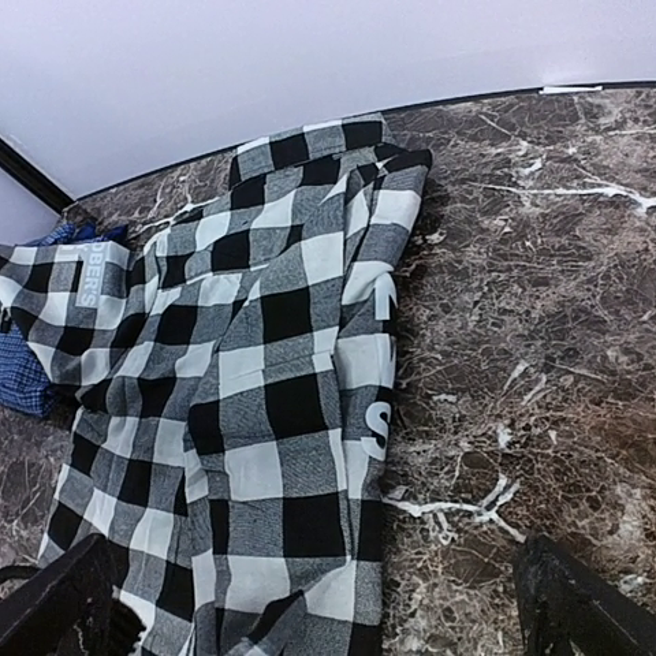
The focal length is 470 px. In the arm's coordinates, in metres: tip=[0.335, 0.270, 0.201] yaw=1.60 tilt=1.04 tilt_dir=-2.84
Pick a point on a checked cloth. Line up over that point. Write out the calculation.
Checked cloth: at (223, 354)
Where the gripper would land: (451, 569)
Gap right in the picture ~ -0.148 m
Gap up in the picture ~ 0.160 m
Picture right, in the arm's axes = (cos(yaw), sin(yaw)) = (cos(1.60), sin(1.60)) = (-0.029, 1.000)
Picture up, in the arm's axes = (-sin(yaw), cos(yaw)) = (-1.000, -0.029)
Move = gap right * picture right + gap up * picture up = -0.148 * (-0.029, 1.000) + 0.160 * (-1.000, -0.029) = (-0.156, -0.153) m
New position = tip + move = (0.335, 0.270) + (-0.156, -0.153) = (0.179, 0.117) m
Length of the move = sqrt((-0.156)**2 + (-0.153)**2) = 0.219 m
Lined up before the move (within 0.02 m)? 0.219 >= 0.02, so no
